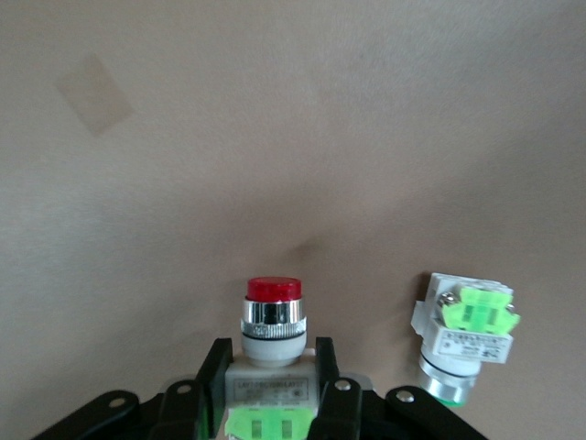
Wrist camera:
Q: distance camera the held button @ 273,348
Report lengths in m. Use a full sentence.
A: The picture puts the held button @ 273,348 at a depth of 0.145 metres.
Q: How far away from the viewer does pixel 526,269 sit (m)? Use a full sentence.
A: In camera coordinates, pixel 526,269 has a depth of 0.189 metres.
Q: At what distance from the camera does pixel 81,221 appear (m)? Use a full sentence.
A: The z-distance from the camera to pixel 81,221 is 0.171 metres.
Q: Need depth of pixel 252,258 from the camera. Report lengths in m. Use a full sentence.
A: Measured from the camera, pixel 252,258 is 0.180 metres away.
Q: Give me the depth of pixel 390,382. Report lengths in m. Use a full sentence.
A: From where the picture was taken, pixel 390,382 is about 0.199 metres away.
Q: what depth is pixel 449,332 at
Report lengths in m. Use a full sentence.
A: The camera sees pixel 449,332 at a depth of 0.164 metres.
Q: Report the depth value at pixel 234,163. Report lengths in m. Use a full sentence.
A: From the look of it, pixel 234,163 is 0.169 metres from the camera.
